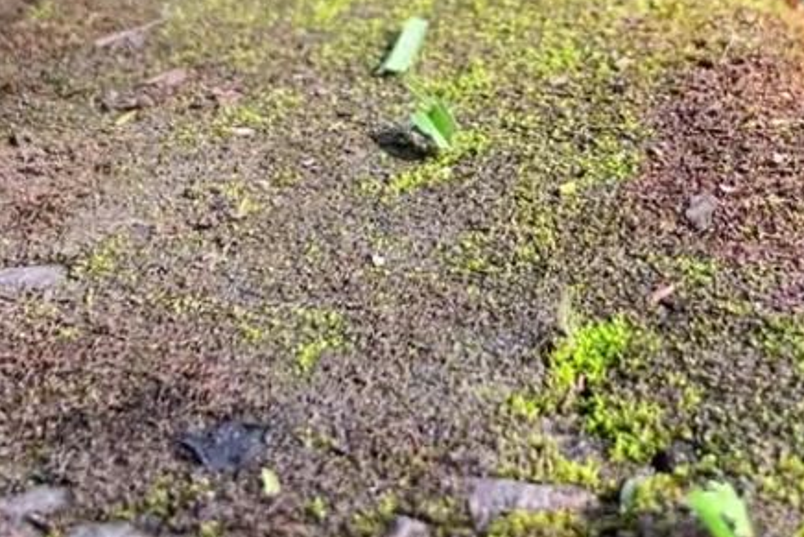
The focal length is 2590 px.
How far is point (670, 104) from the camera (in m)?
0.440
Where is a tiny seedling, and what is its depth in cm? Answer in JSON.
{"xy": [729, 530], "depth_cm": 35.9}
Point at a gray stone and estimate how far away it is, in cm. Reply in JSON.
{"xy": [520, 499], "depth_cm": 37.1}
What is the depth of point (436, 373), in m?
0.390
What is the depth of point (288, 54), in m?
0.468
